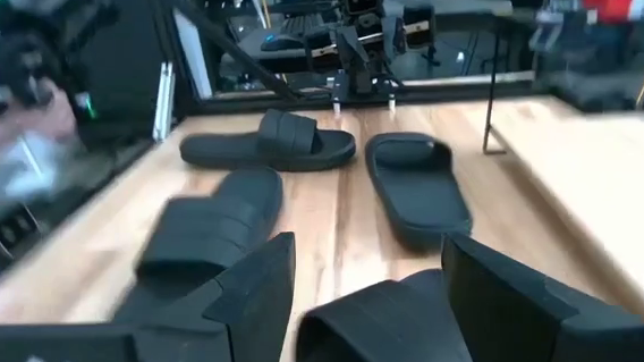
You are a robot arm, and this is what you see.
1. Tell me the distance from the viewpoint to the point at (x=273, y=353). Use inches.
Around 3.2 in
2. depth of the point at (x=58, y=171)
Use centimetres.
Around 57.4 cm
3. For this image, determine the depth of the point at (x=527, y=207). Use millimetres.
Around 384 mm
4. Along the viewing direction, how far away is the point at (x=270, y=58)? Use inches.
Around 39.7 in
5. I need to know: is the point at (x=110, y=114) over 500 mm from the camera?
Yes
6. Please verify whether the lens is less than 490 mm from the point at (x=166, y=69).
No
